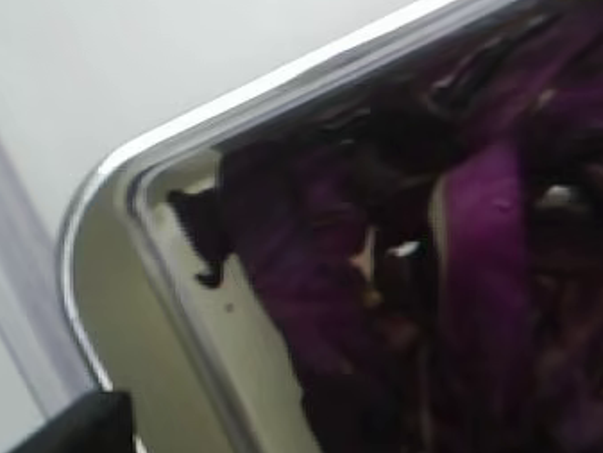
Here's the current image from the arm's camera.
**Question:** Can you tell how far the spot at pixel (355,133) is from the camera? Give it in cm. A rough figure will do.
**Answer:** 17 cm

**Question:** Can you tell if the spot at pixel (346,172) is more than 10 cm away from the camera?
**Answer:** yes

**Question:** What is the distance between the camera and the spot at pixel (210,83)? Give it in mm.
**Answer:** 192 mm

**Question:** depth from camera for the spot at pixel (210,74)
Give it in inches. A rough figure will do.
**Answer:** 8 in

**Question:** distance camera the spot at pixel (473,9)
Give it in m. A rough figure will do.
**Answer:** 0.16 m

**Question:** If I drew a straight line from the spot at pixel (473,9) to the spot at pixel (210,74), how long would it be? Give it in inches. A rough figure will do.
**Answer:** 2 in

